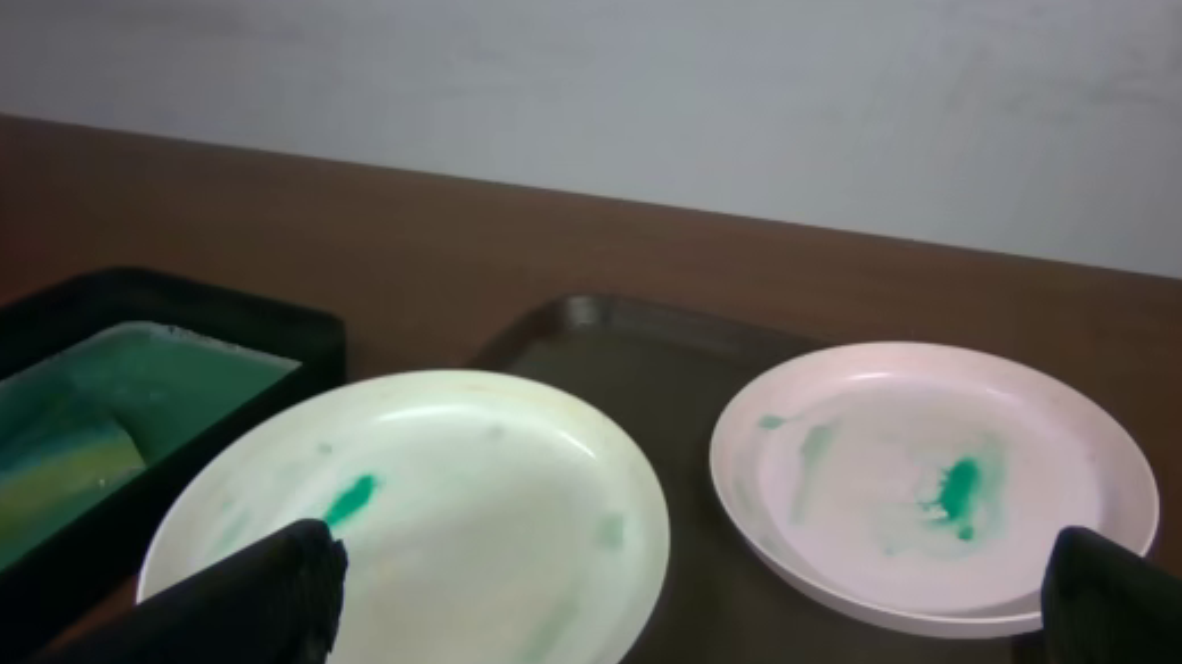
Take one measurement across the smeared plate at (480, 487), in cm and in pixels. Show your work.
True size: about 18.8 cm
Edges: (157, 536), (667, 536)
Size in pixels = 667 - 157 = 510 px
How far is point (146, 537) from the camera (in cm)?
29.4
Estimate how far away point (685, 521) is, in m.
0.34
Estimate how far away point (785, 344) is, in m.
0.46
